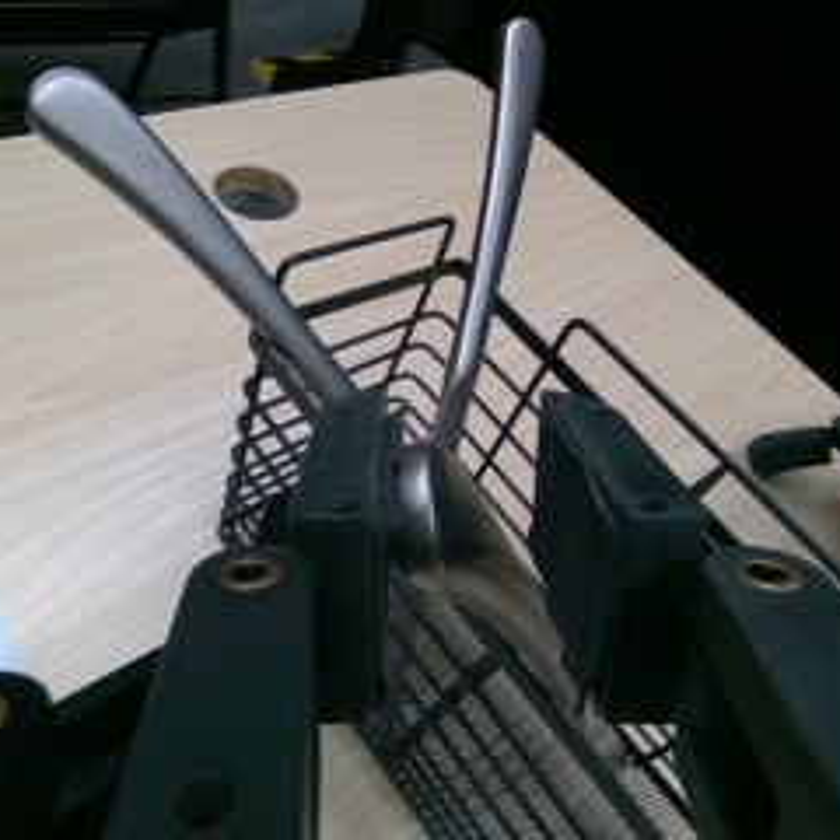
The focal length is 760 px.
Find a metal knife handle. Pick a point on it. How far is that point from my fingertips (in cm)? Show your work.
Where the fingertips would meet: pixel (467, 470), depth ≈ 11.4 cm
Metal knife handle: pixel (78, 117), depth ≈ 15.9 cm
Forward = object depth - fingertip depth = 15.9 - 11.4 = 4.5 cm
Right of the fingertips ≈ -7.8 cm
Down from the fingertips ≈ -7.1 cm
Distance = √(forward² + right² + down²) = √(4.5² + (-7.8)² + (-7.1)²) = 11.5 cm
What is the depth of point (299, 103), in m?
0.510
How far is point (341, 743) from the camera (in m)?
0.269
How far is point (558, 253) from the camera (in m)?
0.485
